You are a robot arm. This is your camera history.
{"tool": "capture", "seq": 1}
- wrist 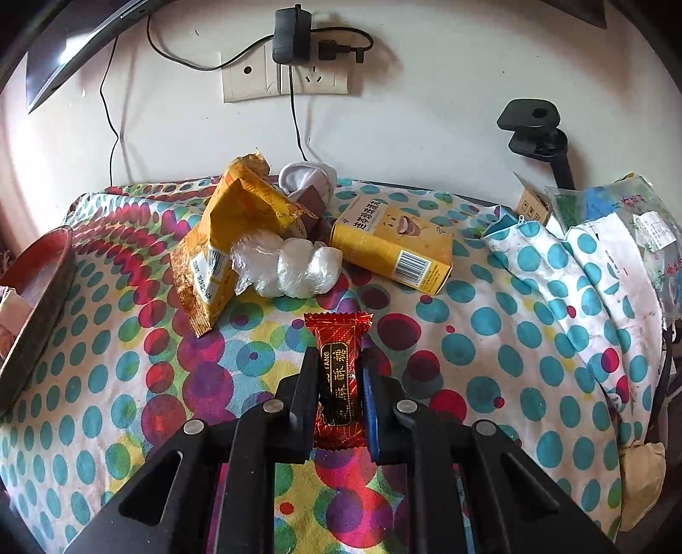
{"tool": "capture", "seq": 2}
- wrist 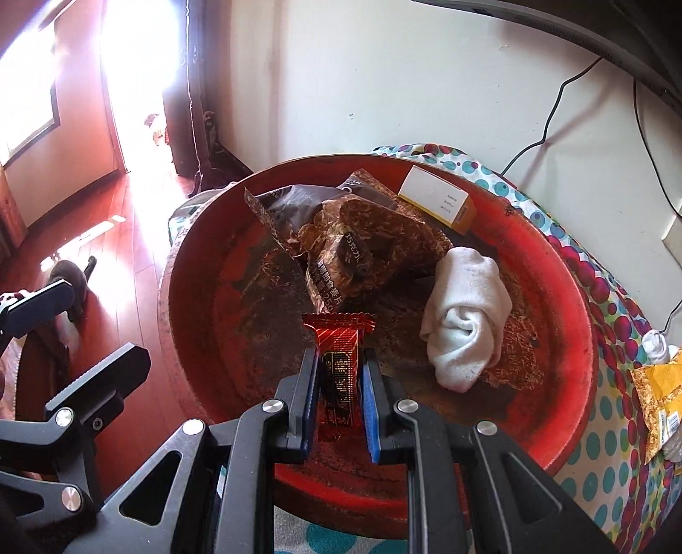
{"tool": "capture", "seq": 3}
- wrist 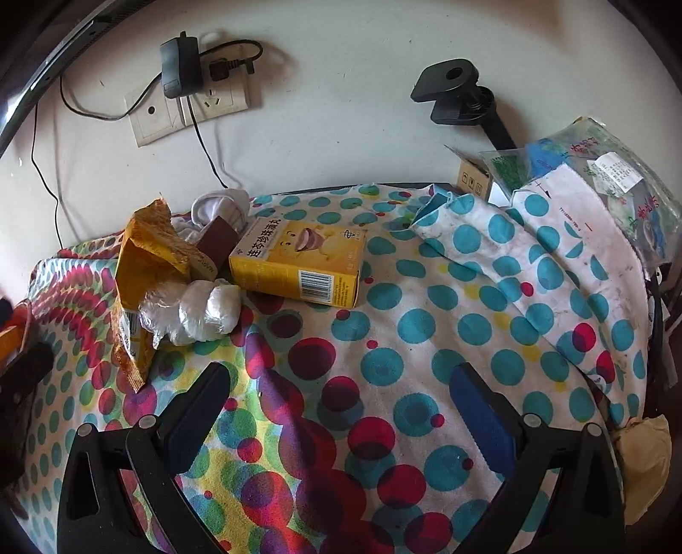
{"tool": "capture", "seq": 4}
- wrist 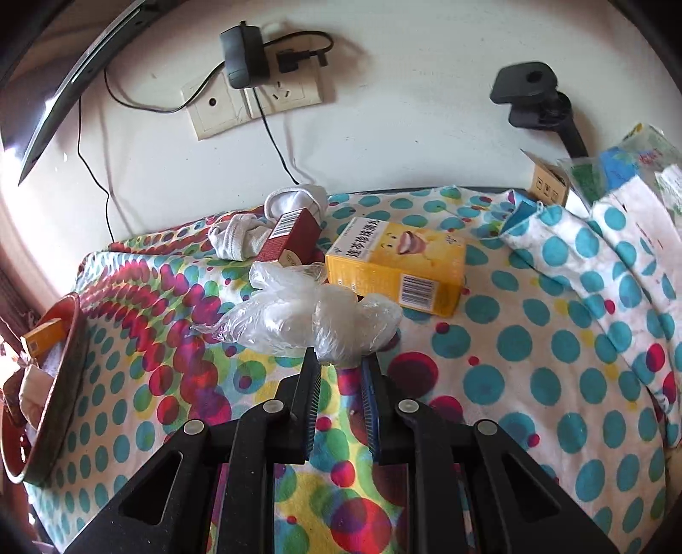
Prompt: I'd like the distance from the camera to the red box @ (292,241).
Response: around 19.7 centimeters

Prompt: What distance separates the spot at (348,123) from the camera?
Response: around 25.5 centimeters

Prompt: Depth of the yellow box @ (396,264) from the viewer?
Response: around 15.1 centimeters

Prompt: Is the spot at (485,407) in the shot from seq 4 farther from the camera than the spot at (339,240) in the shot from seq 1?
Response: no

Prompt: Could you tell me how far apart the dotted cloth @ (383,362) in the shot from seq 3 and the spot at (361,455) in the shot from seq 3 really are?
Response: around 5.6 centimeters

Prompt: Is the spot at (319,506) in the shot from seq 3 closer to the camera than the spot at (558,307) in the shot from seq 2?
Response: yes

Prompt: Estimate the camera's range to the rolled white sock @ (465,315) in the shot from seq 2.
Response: around 12.5 centimeters

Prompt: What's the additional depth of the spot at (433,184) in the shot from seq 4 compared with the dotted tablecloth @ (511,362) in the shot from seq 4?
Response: around 16.9 centimeters

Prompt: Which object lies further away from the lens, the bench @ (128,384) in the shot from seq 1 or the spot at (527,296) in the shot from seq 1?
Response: the spot at (527,296) in the shot from seq 1

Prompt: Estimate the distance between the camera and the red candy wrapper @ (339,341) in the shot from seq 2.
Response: around 11.3 centimeters

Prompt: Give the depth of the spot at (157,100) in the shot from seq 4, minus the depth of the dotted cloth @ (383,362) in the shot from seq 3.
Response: 7.5 centimeters

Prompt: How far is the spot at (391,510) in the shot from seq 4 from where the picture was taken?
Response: around 8.1 centimeters

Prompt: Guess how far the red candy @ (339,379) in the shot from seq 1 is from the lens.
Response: around 10.7 centimeters

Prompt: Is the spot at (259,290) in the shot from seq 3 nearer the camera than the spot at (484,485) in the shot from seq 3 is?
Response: no

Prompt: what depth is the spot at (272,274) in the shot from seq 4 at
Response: around 12.9 centimeters

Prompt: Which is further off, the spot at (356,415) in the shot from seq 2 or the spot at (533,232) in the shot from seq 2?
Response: the spot at (533,232) in the shot from seq 2

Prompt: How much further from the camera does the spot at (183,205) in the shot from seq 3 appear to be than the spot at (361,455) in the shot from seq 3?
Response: around 20.9 centimeters

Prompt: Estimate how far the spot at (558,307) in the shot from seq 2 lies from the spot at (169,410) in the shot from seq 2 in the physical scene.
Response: around 94.1 centimeters

